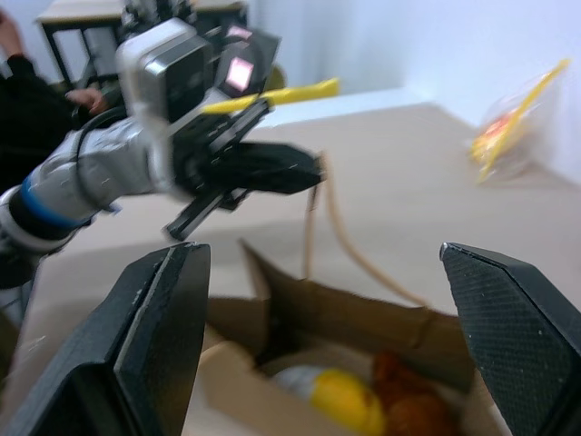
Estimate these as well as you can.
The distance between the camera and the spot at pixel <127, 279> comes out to 7.2 cm.
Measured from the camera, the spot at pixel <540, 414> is 6.5 cm away.
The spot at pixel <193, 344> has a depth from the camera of 8.3 cm.
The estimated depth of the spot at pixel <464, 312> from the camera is 9.1 cm.
